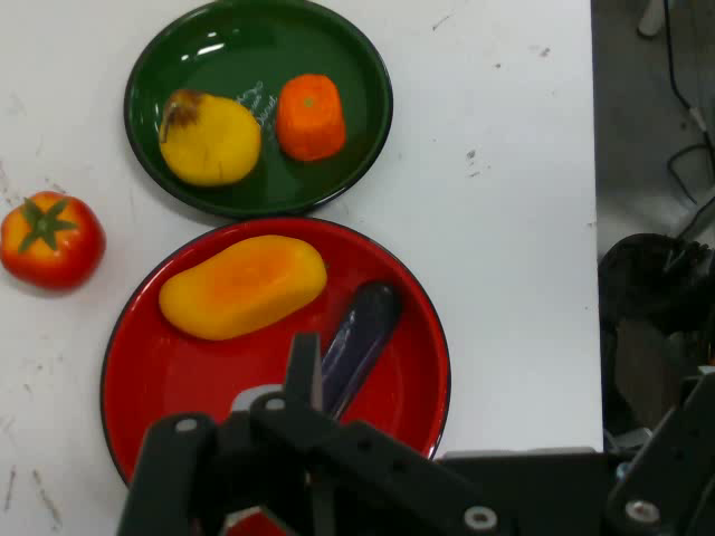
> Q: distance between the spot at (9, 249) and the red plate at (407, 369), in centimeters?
Around 29.9 cm.
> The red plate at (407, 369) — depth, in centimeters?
I'd estimate 50.1 cm.
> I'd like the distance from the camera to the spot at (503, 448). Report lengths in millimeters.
Its depth is about 490 mm.
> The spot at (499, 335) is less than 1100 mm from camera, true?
Yes
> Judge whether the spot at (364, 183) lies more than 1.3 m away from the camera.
No
